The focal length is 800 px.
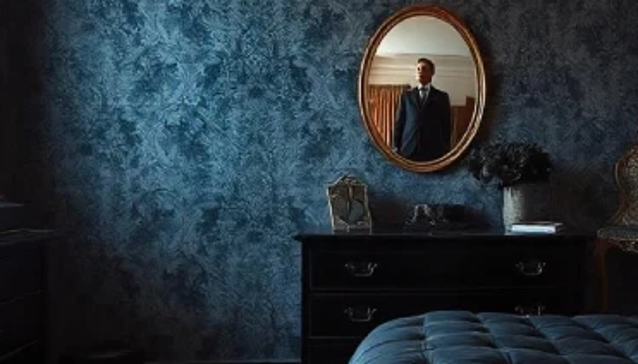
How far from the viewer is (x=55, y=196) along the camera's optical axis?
4.05 metres

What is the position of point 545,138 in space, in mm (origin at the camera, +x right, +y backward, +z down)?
(1180, -4028, -229)

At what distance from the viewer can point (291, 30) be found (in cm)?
402

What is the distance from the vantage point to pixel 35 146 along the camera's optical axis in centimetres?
405

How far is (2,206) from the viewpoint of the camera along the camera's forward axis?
9.68 ft

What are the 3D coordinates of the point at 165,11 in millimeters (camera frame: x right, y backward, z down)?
(-726, -4028, -829)

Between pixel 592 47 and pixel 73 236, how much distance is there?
2775 millimetres

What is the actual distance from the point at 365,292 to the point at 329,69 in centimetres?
119

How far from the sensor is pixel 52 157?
13.3 feet

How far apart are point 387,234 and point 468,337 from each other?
1.44 m

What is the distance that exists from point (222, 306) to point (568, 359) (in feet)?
8.05

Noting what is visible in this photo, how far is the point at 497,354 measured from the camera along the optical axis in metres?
1.86

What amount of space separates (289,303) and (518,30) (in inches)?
71.7

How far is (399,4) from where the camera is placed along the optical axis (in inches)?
159

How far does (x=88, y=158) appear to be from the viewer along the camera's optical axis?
4048mm

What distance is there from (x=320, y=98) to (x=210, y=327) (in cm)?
126

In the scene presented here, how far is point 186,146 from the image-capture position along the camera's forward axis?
13.2 feet

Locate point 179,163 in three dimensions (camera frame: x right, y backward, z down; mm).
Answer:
(-663, -4026, -87)
